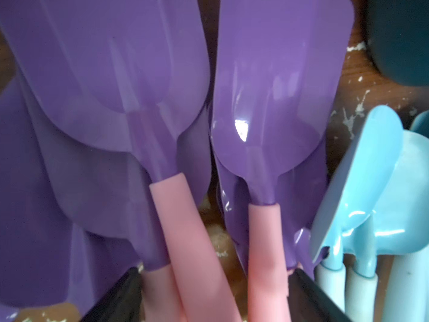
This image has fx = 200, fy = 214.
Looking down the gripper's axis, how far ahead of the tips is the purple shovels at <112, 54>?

Approximately 3.5 cm.

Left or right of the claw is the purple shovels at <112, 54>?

left

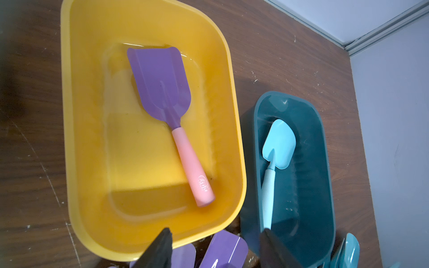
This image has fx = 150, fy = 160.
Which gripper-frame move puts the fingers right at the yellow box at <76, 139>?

Move 11.2 cm left, 3.4 cm up and 4.6 cm forward.

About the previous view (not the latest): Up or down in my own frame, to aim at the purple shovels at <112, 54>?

It's up.

